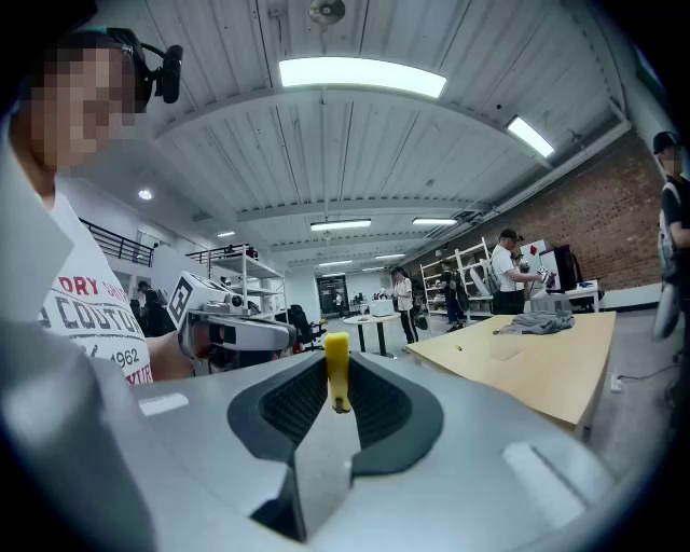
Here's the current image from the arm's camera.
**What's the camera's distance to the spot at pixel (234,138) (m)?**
1.30 metres

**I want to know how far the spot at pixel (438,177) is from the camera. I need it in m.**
2.42 metres

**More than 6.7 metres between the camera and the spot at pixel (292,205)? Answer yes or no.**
no

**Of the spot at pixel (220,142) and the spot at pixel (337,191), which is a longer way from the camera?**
the spot at pixel (337,191)

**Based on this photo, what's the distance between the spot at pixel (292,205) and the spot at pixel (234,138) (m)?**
1.58 metres

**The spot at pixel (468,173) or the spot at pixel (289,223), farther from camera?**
the spot at pixel (289,223)

